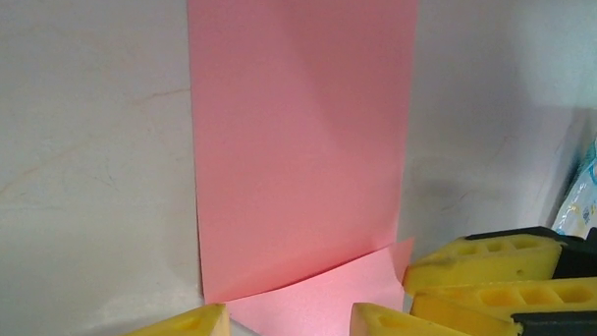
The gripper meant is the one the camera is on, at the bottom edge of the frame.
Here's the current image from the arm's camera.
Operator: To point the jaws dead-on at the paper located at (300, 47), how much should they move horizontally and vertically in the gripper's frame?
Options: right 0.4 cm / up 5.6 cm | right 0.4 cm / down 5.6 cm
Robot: right 0.4 cm / up 5.6 cm
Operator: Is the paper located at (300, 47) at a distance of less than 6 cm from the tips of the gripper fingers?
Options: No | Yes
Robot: No
